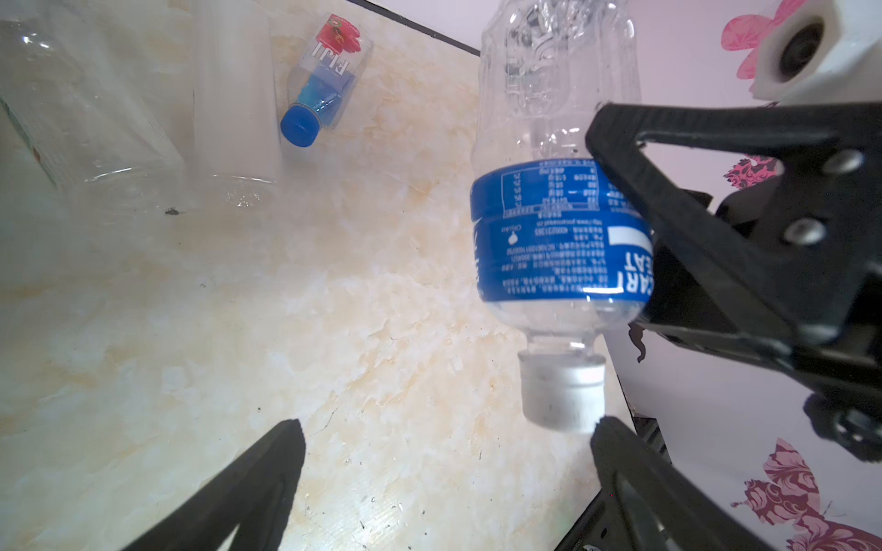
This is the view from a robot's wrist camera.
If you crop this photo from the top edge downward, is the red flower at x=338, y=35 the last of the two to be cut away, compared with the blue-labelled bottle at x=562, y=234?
no
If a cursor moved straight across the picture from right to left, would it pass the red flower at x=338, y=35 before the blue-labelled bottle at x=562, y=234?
no
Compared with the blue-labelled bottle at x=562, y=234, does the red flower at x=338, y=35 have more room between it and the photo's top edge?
no
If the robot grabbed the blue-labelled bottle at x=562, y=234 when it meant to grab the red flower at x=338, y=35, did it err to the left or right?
right
